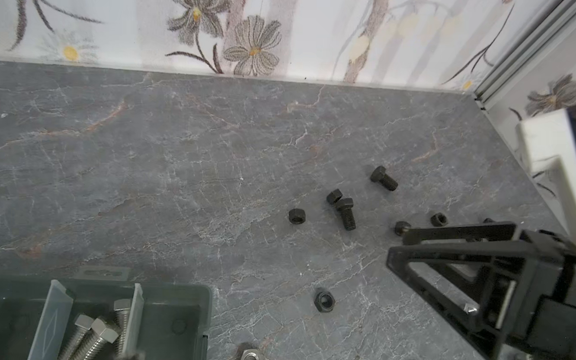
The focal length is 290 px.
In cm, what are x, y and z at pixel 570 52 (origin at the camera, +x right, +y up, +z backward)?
(56.3, 23.5, -63.9)

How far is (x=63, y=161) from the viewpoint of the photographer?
1.113 feet

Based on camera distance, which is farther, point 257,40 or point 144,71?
point 257,40

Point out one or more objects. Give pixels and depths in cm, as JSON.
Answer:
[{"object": "tabletop", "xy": [115, 176], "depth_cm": 34.9}]

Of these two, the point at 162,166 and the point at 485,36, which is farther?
the point at 485,36

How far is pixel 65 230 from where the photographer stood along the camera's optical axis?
29.8cm

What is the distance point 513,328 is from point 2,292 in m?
0.390

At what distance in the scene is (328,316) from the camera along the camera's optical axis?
0.337m

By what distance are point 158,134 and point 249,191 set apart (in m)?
0.149

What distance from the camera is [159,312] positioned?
281 mm

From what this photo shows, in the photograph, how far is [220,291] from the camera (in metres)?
0.314

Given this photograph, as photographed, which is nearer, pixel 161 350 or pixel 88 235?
pixel 161 350

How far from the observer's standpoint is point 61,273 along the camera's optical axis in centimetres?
27.4

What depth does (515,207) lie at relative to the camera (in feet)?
1.814

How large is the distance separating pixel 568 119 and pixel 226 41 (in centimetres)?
45.8

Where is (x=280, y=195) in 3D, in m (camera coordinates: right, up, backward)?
(-0.011, -0.022, -0.410)

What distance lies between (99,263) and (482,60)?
0.844 meters

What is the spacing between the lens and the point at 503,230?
228 mm
